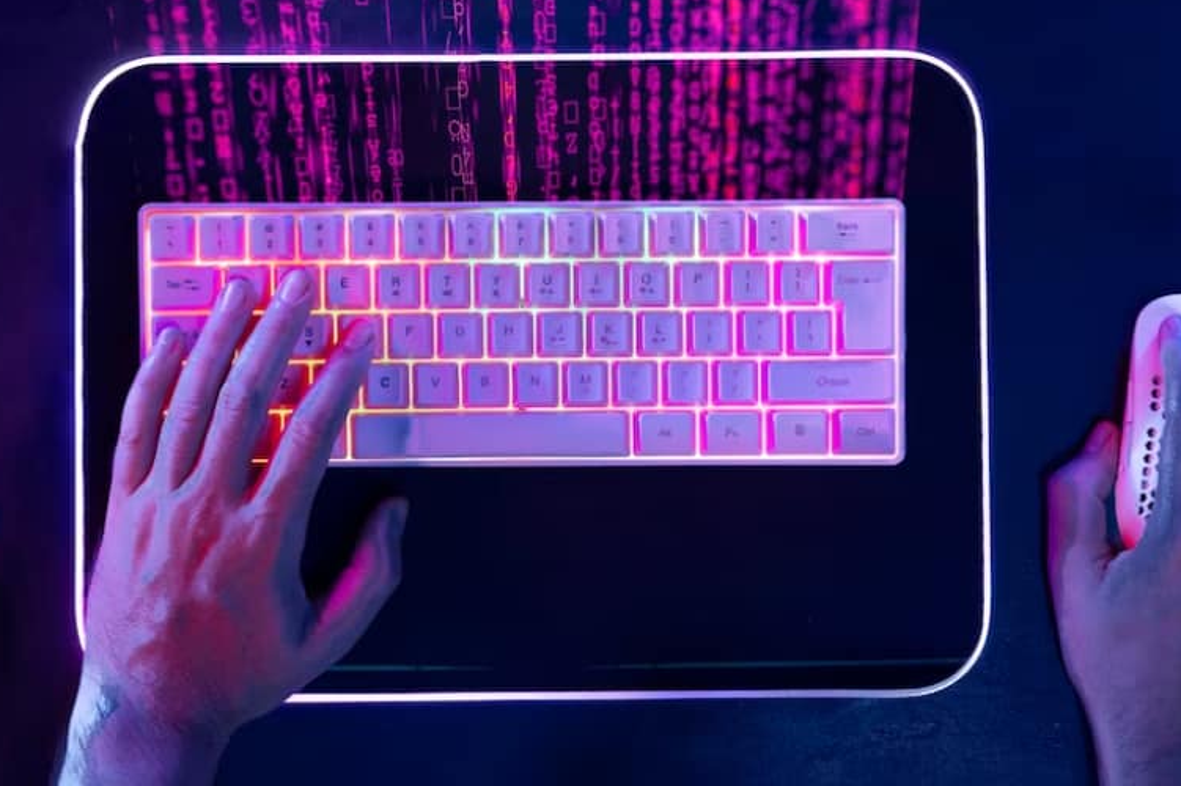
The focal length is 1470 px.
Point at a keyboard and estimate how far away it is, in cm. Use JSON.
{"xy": [573, 327], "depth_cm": 55.9}
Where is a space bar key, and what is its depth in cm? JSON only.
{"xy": [489, 434], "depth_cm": 56.3}
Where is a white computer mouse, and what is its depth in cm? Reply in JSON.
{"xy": [1148, 396], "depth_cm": 56.1}
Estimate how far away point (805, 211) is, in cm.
55.7
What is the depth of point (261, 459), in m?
0.565
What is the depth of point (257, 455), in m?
0.565
